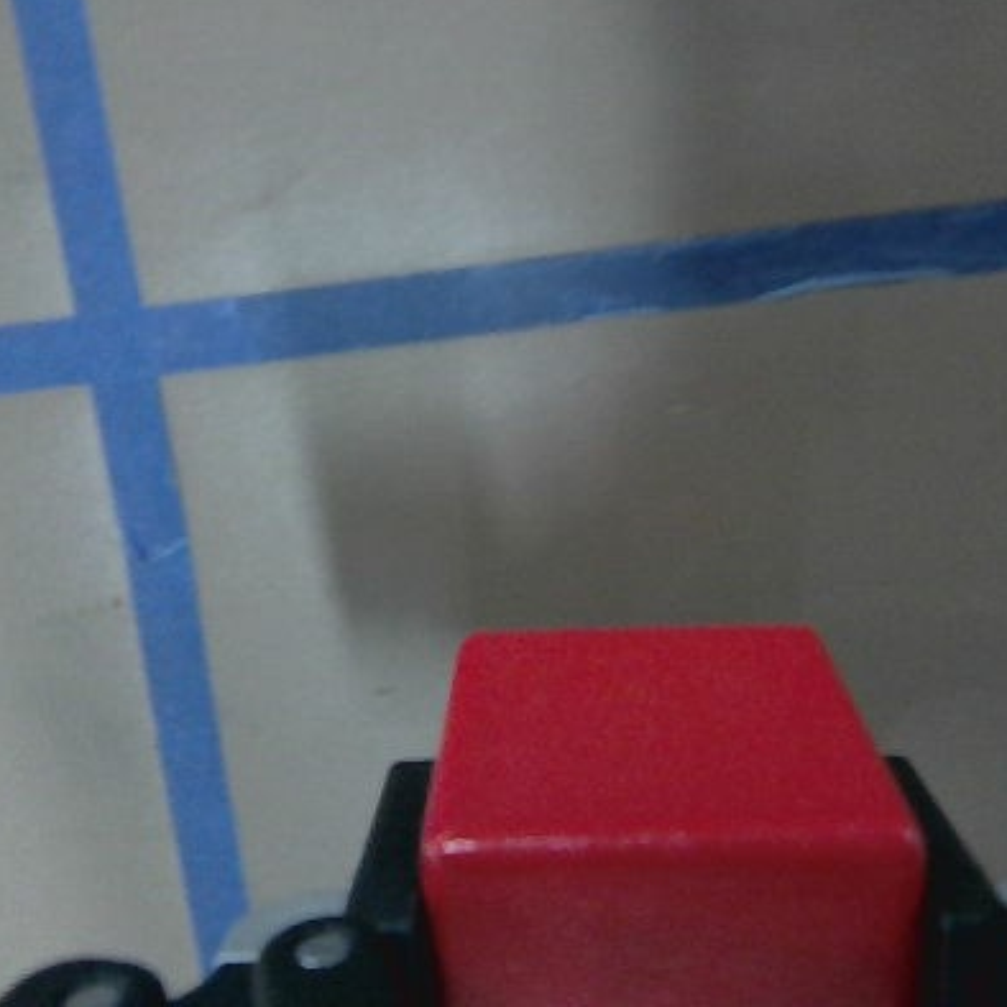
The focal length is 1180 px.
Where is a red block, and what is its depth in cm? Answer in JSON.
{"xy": [668, 816], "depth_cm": 12.4}
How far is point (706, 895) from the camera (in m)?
0.122
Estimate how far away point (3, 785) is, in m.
0.190
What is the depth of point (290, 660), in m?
0.185
